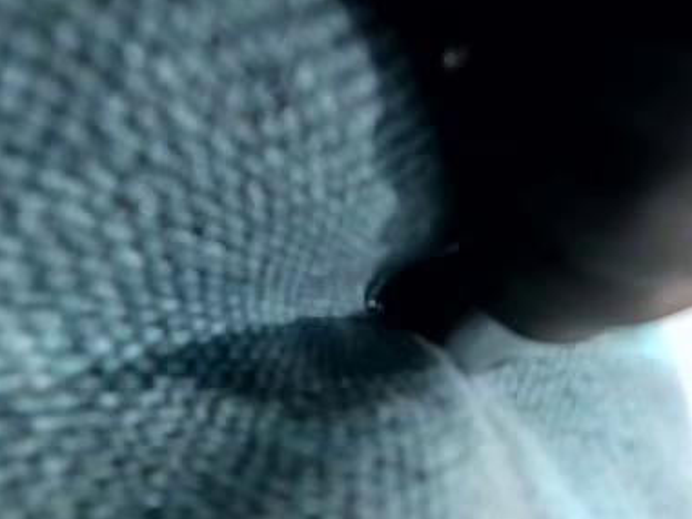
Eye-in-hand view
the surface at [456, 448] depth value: 74 millimetres
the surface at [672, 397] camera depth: 124 millimetres
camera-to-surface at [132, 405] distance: 72 millimetres
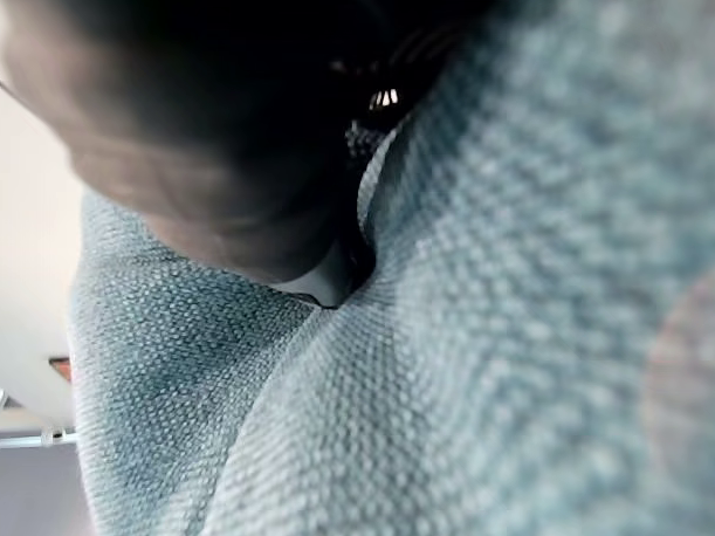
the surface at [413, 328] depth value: 66 millimetres
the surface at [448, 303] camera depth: 61 millimetres
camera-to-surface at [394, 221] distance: 76 millimetres
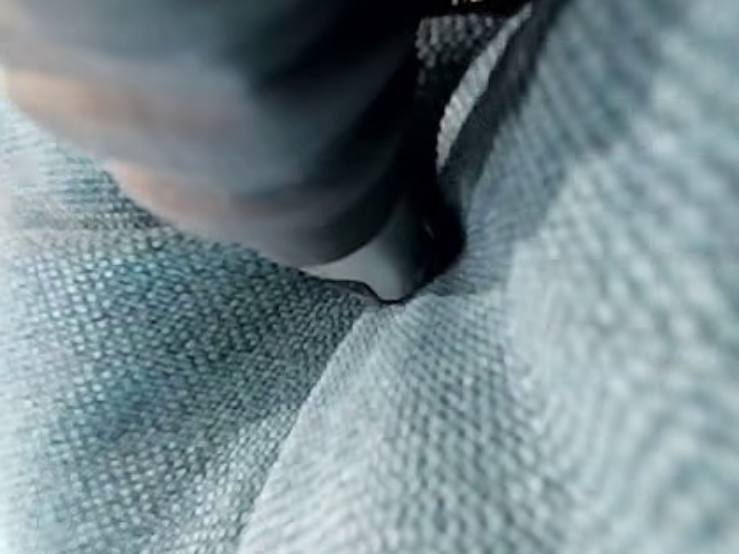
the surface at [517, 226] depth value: 72 millimetres
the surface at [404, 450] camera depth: 74 millimetres
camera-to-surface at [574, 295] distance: 65 millimetres
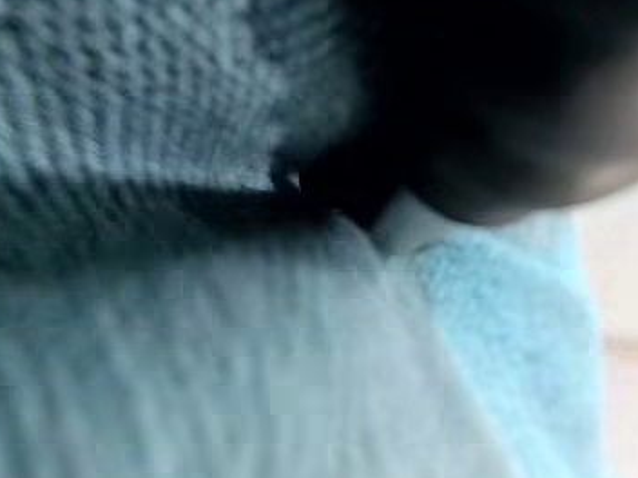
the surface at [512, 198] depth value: 71 millimetres
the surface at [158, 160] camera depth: 89 millimetres
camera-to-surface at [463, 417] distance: 117 millimetres
